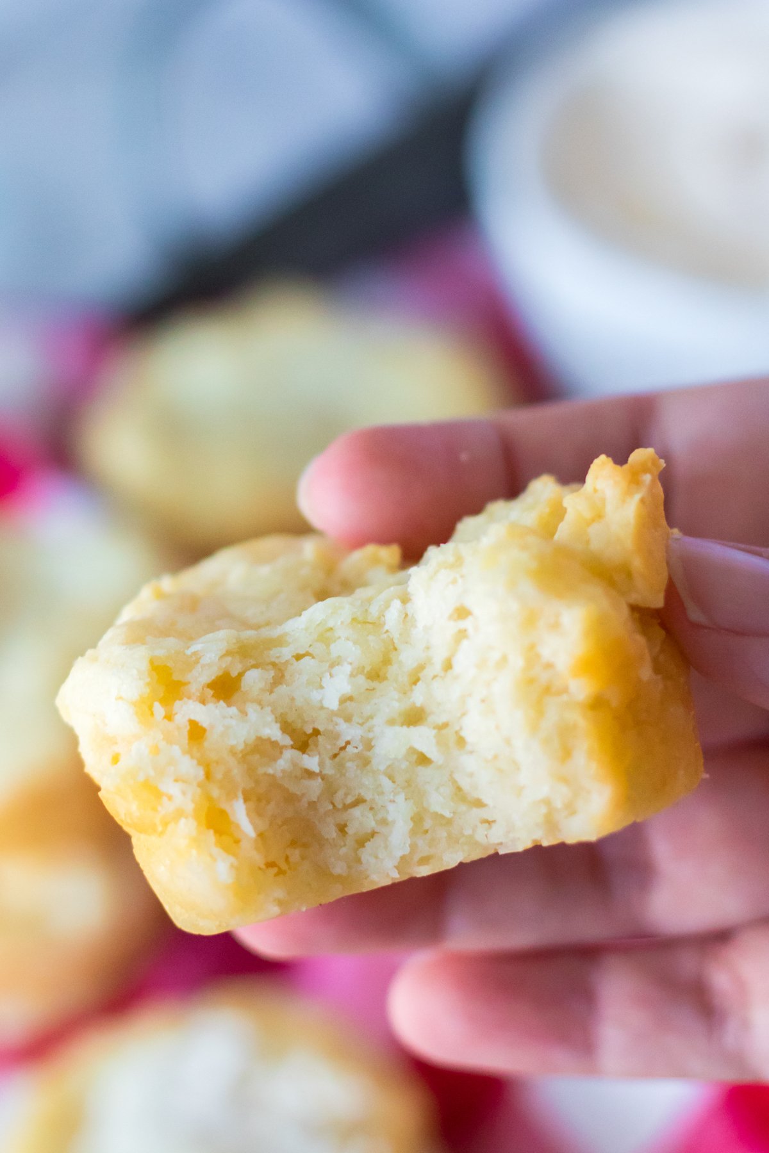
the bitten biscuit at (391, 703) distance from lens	14.5cm.
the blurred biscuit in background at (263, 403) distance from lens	28.7cm.
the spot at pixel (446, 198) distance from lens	33.8cm.
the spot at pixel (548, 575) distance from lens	13.9cm.
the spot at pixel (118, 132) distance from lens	40.0cm.
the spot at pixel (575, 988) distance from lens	19.4cm.
